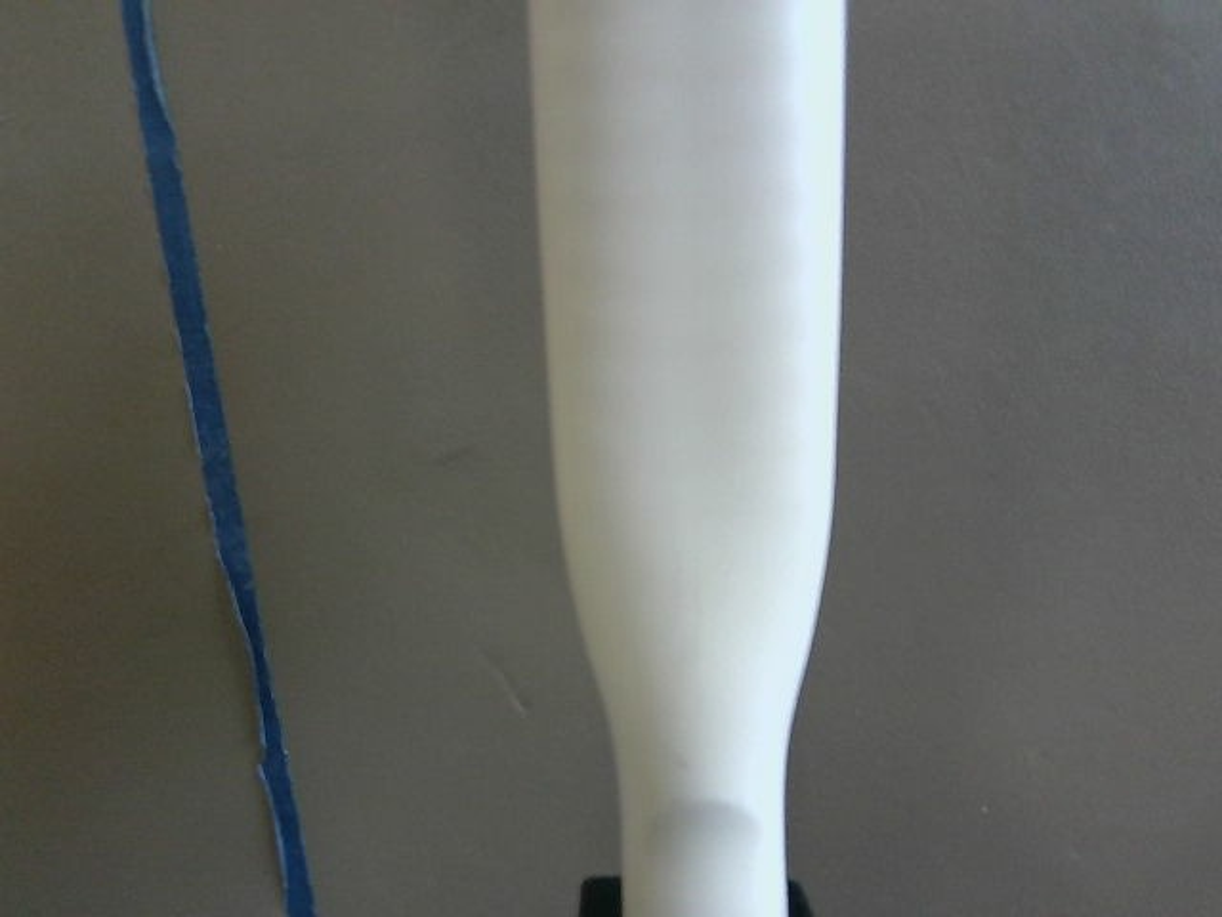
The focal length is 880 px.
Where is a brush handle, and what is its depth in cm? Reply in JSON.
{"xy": [690, 115], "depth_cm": 10.4}
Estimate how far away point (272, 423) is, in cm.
25.0
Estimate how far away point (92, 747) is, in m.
0.277
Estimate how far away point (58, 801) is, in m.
0.283
